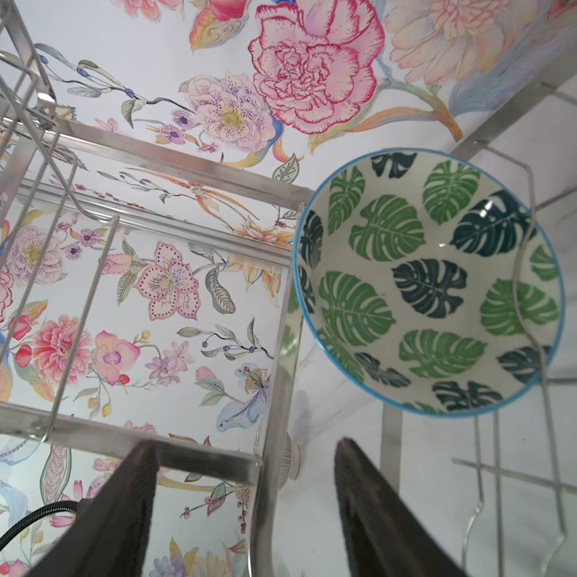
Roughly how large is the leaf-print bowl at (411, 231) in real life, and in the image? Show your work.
Real size ≈ 12.2 cm
Edges: (405, 148), (423, 413)
Size in the image = √((423 - 405)² + (413 - 148)²) = 266 px
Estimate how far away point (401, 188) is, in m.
0.181
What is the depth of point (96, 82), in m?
0.406
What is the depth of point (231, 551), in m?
0.632
